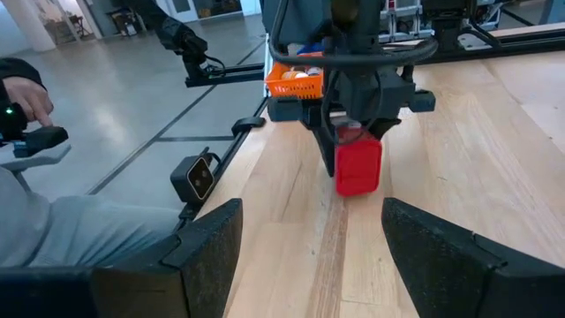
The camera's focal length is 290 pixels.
Need the left-right offset of the red lid at (357, 155) wrt the fingertips. Tell me briefly. Should be 6.5cm to the right.
How far ahead, along the approach direction, is the red lid at (357, 155) from the gripper fingers? Tell me briefly. That'd be 18.3cm.
